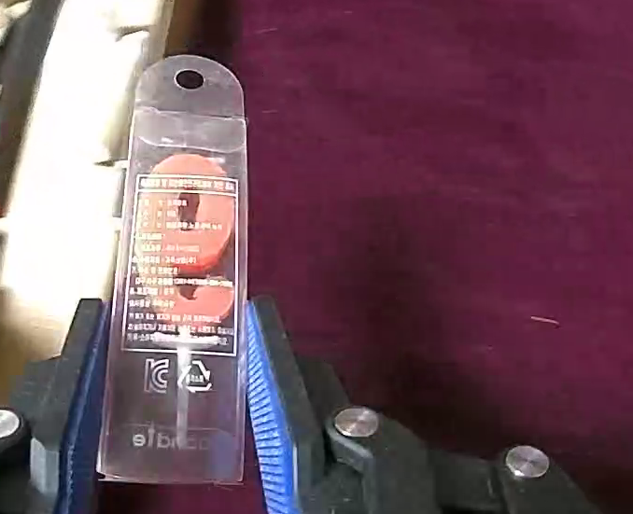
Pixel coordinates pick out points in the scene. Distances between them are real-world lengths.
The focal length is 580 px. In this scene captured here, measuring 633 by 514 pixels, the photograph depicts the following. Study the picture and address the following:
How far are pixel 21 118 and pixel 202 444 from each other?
0.687ft

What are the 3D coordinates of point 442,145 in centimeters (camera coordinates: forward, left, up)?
(21.1, -4.8, 4.0)

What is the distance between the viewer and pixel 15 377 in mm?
214

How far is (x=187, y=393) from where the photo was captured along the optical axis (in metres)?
0.114

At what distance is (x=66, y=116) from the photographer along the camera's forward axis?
25.1 centimetres

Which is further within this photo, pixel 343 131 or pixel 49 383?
pixel 343 131

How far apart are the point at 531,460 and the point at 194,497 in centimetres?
14.3

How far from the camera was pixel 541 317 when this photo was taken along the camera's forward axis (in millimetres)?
185

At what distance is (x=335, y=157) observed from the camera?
8.62 inches

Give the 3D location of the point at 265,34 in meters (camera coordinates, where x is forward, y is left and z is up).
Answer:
(0.244, 0.021, 0.099)

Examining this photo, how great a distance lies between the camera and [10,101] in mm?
246

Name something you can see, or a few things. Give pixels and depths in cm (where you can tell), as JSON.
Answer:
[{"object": "maroon cloth", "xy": [483, 113], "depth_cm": 21.1}, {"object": "clear packet", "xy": [185, 262]}]

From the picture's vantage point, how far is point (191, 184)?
0.423 feet

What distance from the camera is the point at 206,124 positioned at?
136 mm

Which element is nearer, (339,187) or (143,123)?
(143,123)

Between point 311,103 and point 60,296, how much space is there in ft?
0.430

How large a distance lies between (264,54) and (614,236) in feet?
0.538

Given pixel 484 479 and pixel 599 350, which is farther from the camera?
pixel 599 350
